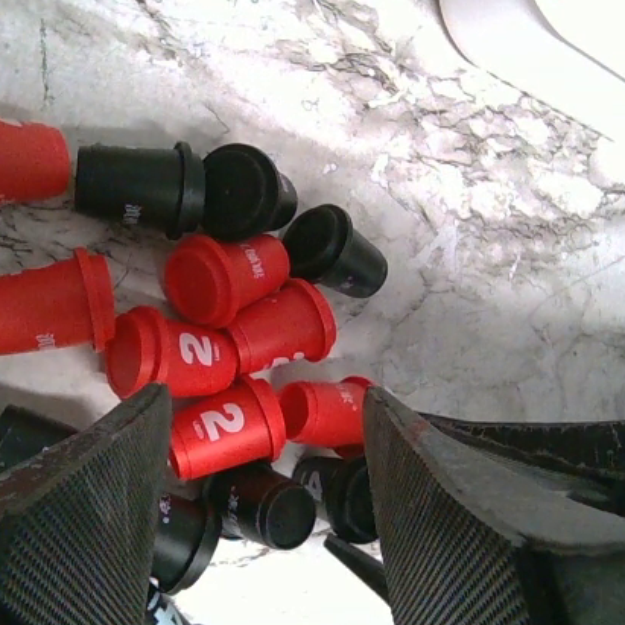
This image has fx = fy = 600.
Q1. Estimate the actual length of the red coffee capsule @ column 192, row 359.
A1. 47 mm

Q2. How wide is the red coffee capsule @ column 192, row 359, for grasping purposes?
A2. 26 mm

